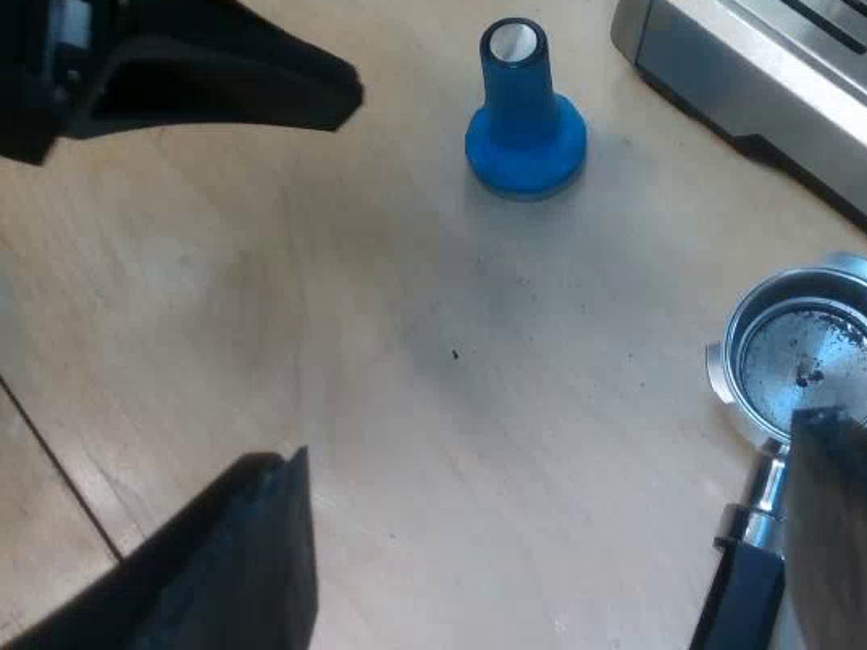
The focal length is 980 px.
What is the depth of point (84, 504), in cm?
36.5
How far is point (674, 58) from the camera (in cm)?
40.0
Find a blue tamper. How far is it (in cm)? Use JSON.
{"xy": [525, 137], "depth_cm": 39.2}
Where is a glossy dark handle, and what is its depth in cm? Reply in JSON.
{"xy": [740, 610], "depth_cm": 29.8}
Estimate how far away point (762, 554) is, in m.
0.302
